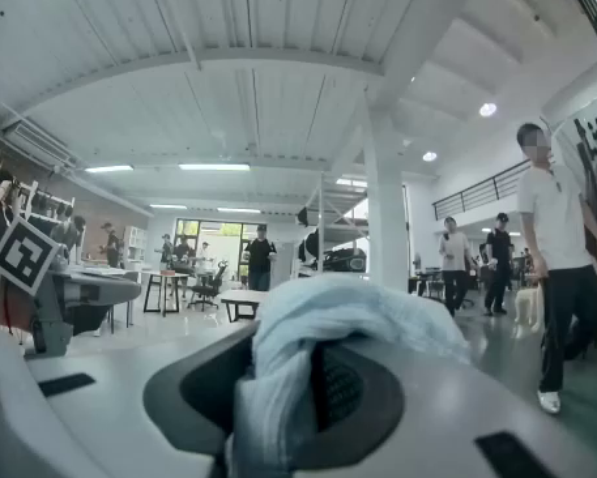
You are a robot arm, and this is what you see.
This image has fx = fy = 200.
> depth check: pixel [158, 146] vs pixel [238, 190], which is farther
pixel [238, 190]
> how far away is pixel [186, 201] from the camera in this shot
Give it in metres. A rough figure will do. Leave out the unit.
4.3
> What's the range from the camera to pixel [123, 200], in metres? A rough figure will do. Leave out the unit.
3.9
> What's the straight distance from pixel [123, 200] over to pixel [310, 77], in metres? A rough figure will do. Leave out the unit.
5.2
> Is pixel [344, 114] more than 1 meter from where the picture was taken? (yes/no)
Yes
> Please report the distance between the lens and pixel [374, 254]. Give it in metres. A rough figure will do. Leave out the unit.
1.6
> Need depth of pixel [310, 77] from the camera. Give it in metres. A rough figure will do. Leave out the unit.
1.7
> What is the distance between pixel [374, 254] and pixel [344, 114], measured point to point, in metres? A rough figure will do. Leave out the unit.
1.8
